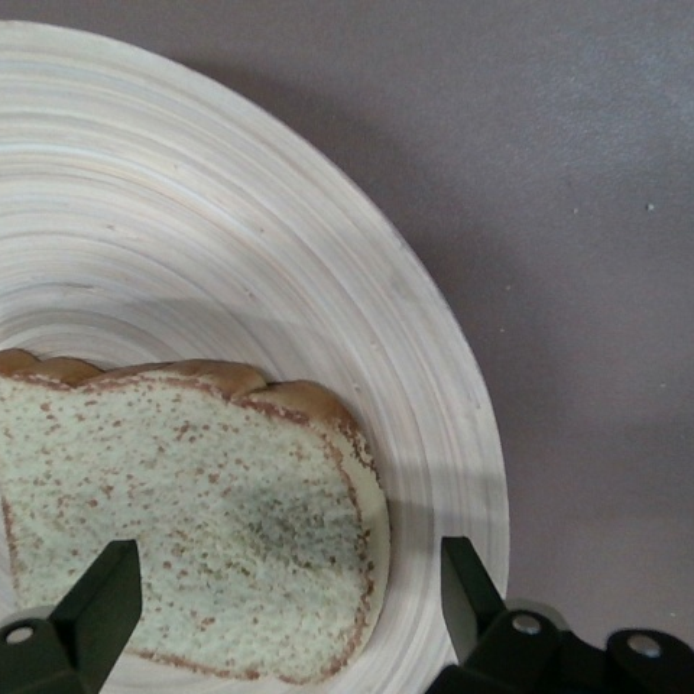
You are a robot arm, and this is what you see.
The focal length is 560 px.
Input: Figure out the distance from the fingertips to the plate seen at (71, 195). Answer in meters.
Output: Looks like 0.123 m.
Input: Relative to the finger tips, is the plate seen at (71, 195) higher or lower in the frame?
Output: In the frame, the plate seen at (71, 195) appears higher than the finger tips.
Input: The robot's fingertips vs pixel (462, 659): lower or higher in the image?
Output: In the image, the robot's fingertips appear higher than pixel (462, 659).
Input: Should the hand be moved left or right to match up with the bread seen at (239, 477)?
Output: Left.
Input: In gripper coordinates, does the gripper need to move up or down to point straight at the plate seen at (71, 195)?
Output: For pointing at the plate seen at (71, 195), the required vertical shift in gripper coordinates is up.
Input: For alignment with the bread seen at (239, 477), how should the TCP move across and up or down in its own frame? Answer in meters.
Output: It's 0.016 m to the left and 0.021 m up.
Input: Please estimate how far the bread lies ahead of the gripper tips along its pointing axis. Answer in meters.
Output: That'd be 0.006 m.
